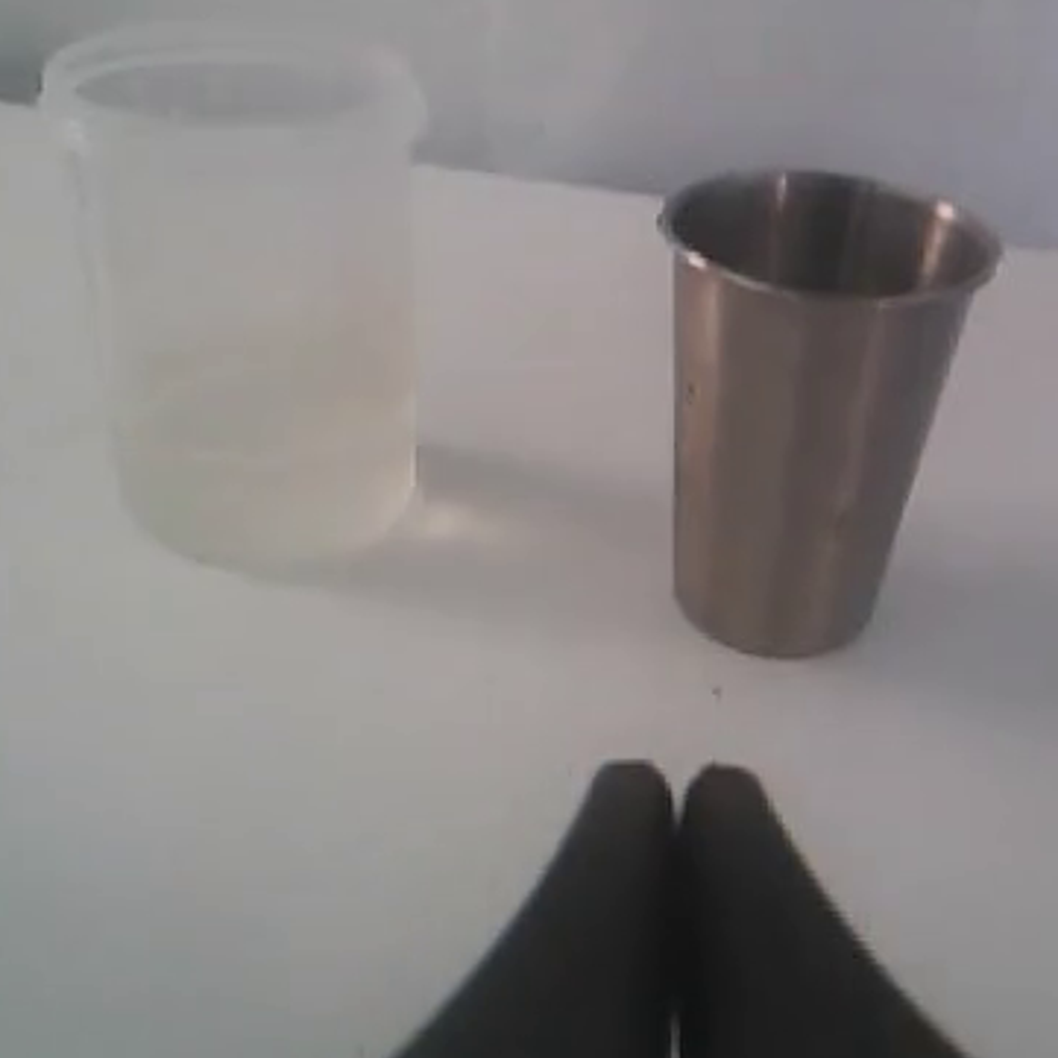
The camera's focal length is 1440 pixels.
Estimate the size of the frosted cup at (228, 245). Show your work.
Physical size ≈ 16.2 cm
Edge pixels: (221, 560), (234, 33)
Apparent size = √((234 - 221)² + (560 - 33)²) = 527 px
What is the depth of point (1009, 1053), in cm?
31.1
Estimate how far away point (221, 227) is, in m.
0.378
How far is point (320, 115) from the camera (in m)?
0.444
